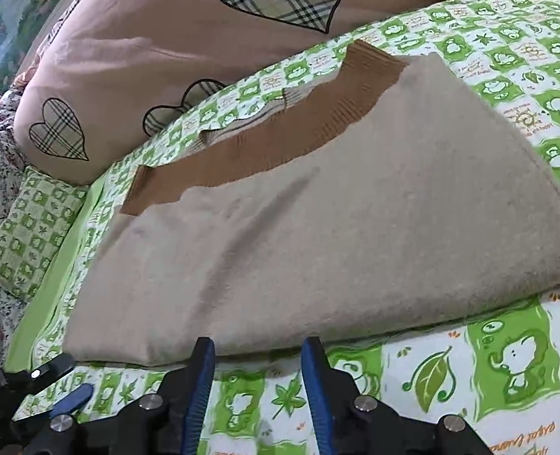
Comparing the small green patterned pillow at pixel (32, 233) and point (357, 208), the smaller distance from the camera belongs to point (357, 208).
From where the picture was taken, point (149, 52) is about 45.0 cm away.
The z-distance from the camera to point (424, 228) is 15.8 cm.
Checking point (123, 93) against point (402, 284), the one with less depth is point (402, 284).
